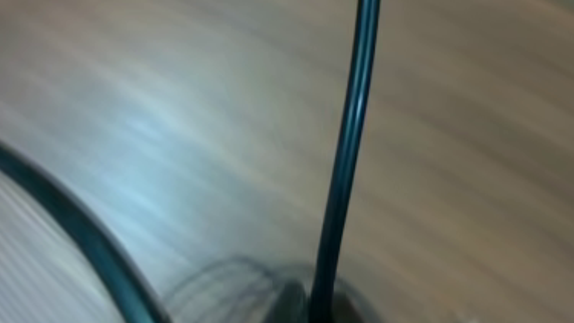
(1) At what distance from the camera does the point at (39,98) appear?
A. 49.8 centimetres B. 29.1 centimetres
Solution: A
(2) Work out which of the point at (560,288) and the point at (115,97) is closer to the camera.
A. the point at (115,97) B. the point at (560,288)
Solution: B
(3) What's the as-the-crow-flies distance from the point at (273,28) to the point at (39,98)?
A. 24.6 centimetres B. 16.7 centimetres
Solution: A
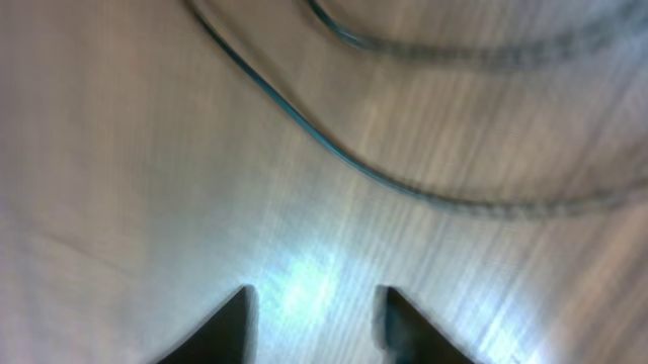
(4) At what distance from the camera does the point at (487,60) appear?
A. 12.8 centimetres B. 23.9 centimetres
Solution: A
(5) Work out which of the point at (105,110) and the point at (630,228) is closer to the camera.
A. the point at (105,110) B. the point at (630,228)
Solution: B
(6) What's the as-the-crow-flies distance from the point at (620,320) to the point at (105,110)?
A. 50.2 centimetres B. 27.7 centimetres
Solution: B
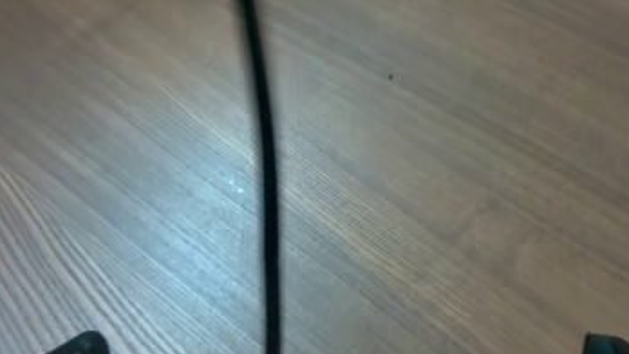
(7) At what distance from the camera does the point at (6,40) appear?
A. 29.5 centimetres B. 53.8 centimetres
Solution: B
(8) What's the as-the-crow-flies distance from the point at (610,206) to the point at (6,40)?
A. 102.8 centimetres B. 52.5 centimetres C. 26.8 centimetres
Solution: B
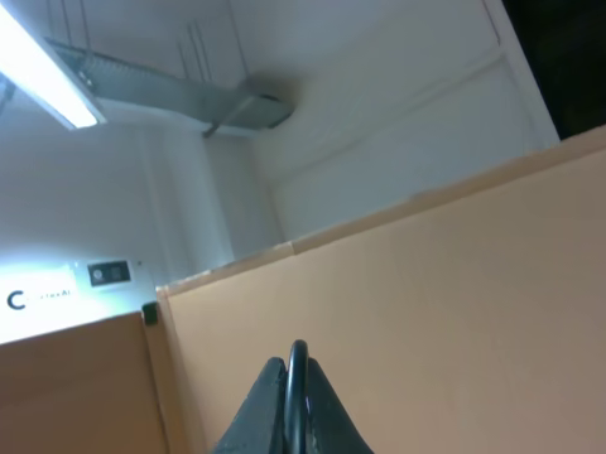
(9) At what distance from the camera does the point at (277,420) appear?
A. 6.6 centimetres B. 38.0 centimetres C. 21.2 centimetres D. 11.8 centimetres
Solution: A
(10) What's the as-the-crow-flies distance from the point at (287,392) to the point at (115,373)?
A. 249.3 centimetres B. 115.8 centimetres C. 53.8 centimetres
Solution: B
